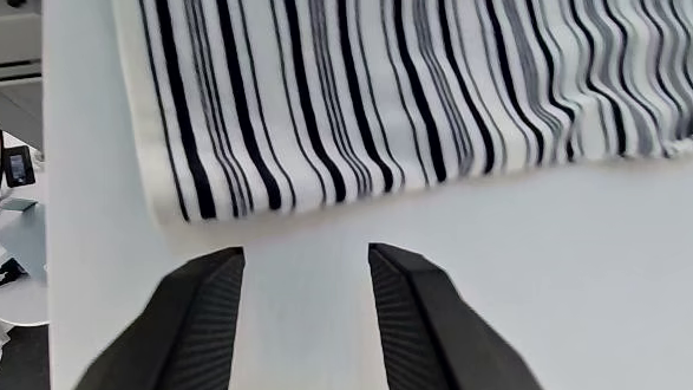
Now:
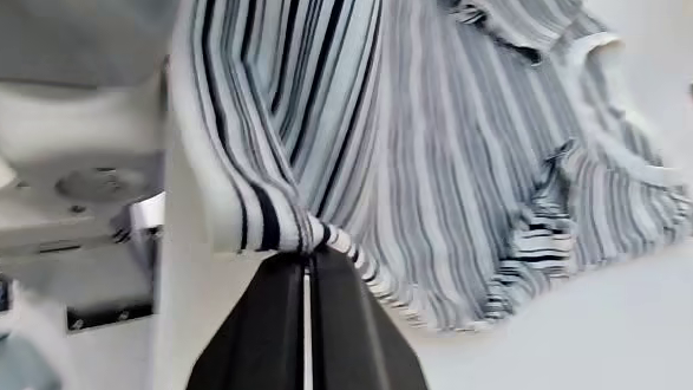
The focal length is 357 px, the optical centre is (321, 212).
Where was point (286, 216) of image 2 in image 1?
moved
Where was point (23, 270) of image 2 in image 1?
out of view
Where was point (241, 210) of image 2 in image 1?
moved
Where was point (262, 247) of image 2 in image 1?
on the gripper
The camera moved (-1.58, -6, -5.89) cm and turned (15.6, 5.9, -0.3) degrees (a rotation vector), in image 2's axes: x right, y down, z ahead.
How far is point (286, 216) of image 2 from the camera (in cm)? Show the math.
Same point in image 1: it moved, so can't triangulate
Estimated depth ≈ 8.7 cm
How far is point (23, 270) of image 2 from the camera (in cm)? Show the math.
Same point in image 1: out of view, so can't triangulate
Estimated depth ≈ 29.3 cm
